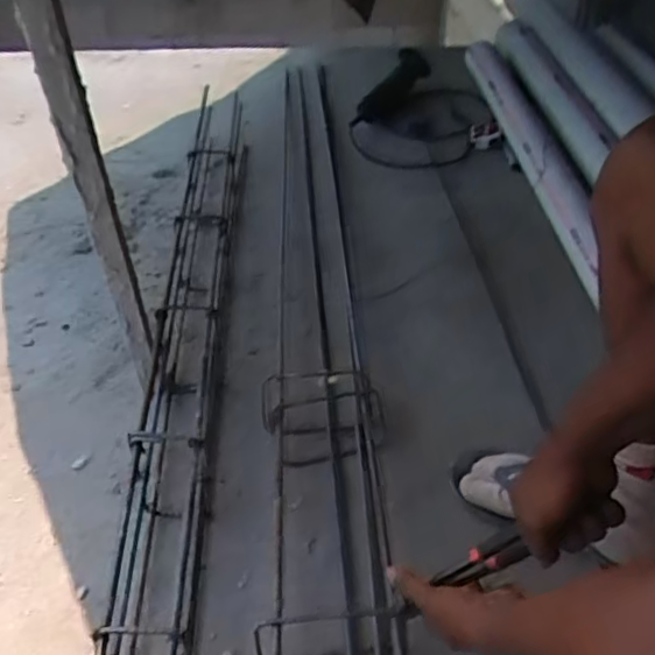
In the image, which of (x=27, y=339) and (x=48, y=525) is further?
(x=27, y=339)

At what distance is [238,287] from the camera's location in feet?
3.906

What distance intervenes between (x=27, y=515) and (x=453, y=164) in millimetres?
1059

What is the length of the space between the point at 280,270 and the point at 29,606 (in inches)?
26.13

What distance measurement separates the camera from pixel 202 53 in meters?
1.845

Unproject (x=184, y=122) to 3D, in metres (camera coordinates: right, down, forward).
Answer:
(-0.328, -0.470, 1.595)

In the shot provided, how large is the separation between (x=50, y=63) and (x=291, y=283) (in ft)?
2.063

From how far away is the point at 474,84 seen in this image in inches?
67.45

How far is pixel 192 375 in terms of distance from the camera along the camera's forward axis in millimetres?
1053

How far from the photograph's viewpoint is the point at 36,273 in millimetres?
1252

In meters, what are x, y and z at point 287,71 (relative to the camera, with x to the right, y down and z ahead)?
(-0.111, -0.708, 1.923)

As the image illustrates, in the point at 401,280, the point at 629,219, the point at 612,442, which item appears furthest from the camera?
the point at 401,280

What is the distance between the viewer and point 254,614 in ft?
2.627

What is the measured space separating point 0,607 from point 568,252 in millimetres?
1016

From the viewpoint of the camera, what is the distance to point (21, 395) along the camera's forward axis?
1.047 metres

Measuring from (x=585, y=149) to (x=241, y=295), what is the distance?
2.599ft

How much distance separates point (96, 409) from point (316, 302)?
0.397 meters

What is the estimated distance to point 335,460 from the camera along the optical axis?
37.40 inches

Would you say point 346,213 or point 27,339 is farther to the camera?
point 346,213

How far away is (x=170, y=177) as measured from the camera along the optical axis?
1480mm

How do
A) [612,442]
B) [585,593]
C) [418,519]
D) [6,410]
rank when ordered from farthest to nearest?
[6,410] > [418,519] > [612,442] > [585,593]

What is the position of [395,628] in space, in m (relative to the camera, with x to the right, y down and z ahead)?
(0.066, 0.292, 0.672)
